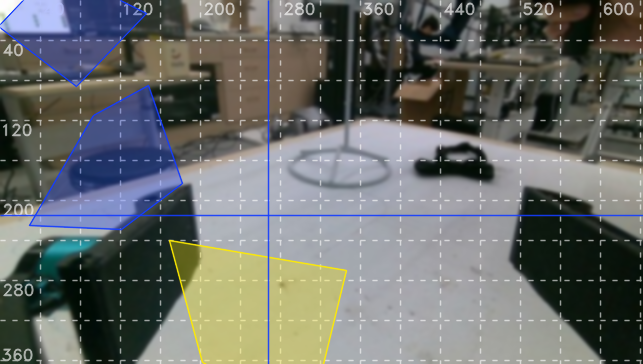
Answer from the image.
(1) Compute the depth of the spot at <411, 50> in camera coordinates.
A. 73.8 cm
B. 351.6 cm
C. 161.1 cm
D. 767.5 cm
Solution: B
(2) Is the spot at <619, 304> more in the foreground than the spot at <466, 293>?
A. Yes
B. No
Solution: A
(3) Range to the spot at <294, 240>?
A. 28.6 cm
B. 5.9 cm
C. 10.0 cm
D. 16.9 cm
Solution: A
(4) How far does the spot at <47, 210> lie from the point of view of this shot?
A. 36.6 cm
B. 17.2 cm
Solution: A
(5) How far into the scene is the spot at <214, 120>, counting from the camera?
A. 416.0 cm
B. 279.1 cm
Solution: B
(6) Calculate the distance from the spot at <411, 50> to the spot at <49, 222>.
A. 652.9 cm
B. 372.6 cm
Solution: B
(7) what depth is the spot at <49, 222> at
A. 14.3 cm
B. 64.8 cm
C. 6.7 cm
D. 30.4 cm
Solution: D
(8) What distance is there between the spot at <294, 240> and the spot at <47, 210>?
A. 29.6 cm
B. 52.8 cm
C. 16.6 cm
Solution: A
